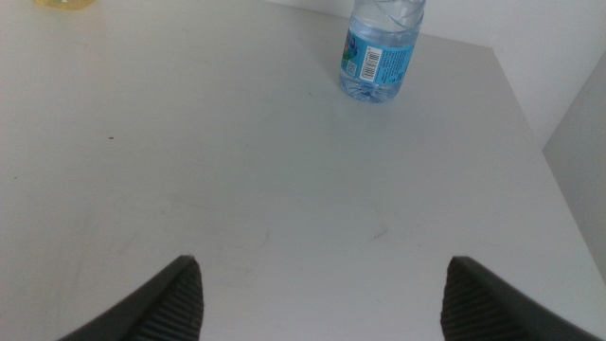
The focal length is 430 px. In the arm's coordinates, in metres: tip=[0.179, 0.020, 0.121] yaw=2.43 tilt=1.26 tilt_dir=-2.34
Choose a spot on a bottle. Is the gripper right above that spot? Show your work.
Bottle: at (385, 20)
Where the gripper would land: below the image
Gap right in the image: about 0.069 m
Gap up in the image: about 0.304 m
Image right, in the arm's axes = (cos(yaw), sin(yaw)) = (cos(2.43), sin(2.43)) = (-0.757, 0.653)
Image up, in the arm's axes = (-sin(yaw), cos(yaw)) = (-0.653, -0.757)
Move = gap right * image right + gap up * image up = 0.069 * (-0.757, 0.653) + 0.304 * (-0.653, -0.757) = (-0.251, -0.185) m
Goal = tip + move = (0.179, 0.020) + (-0.251, -0.185) = (-0.072, -0.165) m
Length of the move = sqrt((-0.251)^2 + (-0.185)^2) = 0.312 m
Lined up (within 0.02 m)? 0.312 >= 0.02, so no
